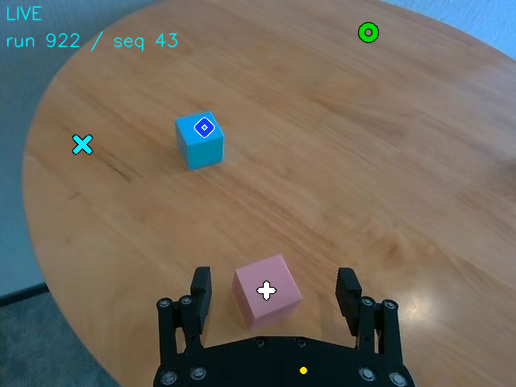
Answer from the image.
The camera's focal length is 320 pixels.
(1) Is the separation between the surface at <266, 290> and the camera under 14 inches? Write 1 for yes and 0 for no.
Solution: 1
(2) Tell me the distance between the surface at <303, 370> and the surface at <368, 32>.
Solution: 18.0 inches
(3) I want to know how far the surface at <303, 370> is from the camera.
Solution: 3.8 inches
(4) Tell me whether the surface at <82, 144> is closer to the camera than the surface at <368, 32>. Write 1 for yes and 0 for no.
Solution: 1
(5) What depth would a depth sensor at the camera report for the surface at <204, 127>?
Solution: 9.6 inches
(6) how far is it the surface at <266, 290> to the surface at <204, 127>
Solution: 5.3 inches
